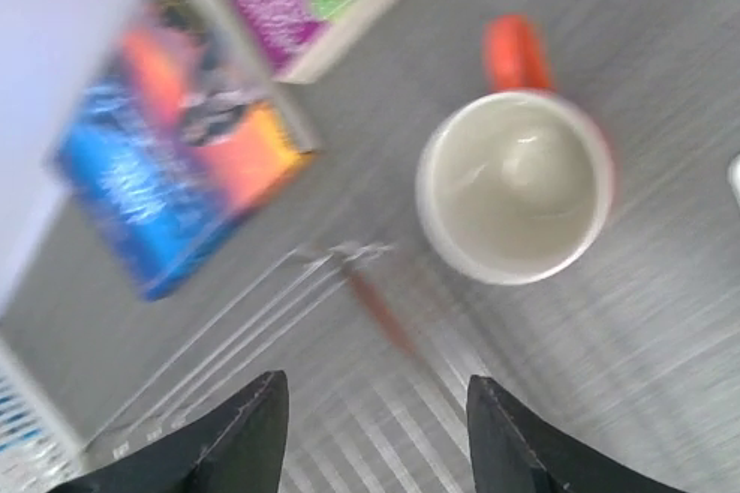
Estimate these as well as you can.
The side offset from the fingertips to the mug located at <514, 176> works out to 0.064m to the right.
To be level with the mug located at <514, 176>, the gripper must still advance 0.151m.
